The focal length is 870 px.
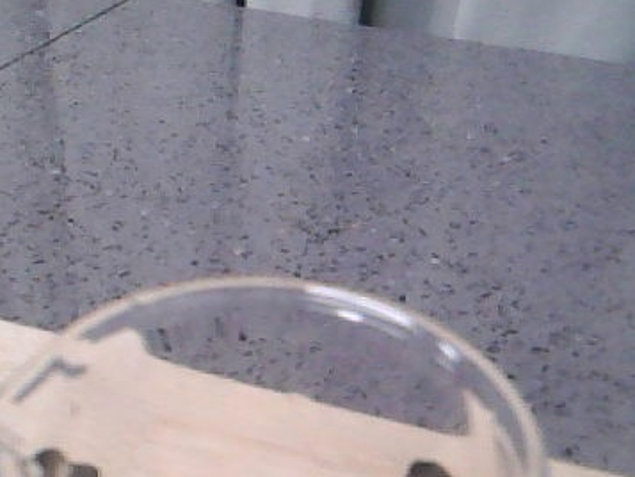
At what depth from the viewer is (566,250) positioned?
0.902ft

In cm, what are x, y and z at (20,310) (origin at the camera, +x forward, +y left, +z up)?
(22.1, 7.7, -1.9)

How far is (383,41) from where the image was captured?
44.3 centimetres

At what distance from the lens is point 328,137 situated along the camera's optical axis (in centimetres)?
33.6

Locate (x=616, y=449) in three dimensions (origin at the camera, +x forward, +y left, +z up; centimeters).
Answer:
(19.7, -6.6, -4.7)

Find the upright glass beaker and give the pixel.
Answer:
(262,468)

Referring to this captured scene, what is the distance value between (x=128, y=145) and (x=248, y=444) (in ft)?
0.638

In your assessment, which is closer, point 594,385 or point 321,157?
point 594,385

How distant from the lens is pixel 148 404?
0.397 ft

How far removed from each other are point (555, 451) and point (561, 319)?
0.054 m

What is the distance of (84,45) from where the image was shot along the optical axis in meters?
0.404

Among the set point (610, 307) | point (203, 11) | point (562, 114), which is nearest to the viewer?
point (610, 307)

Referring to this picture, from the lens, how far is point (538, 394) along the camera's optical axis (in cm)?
21.2

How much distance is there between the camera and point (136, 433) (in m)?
0.118

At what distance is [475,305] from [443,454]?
0.300 ft

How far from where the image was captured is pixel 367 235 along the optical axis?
0.893ft

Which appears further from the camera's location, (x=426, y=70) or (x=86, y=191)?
(x=426, y=70)

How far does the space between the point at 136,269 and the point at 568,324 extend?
0.392 ft
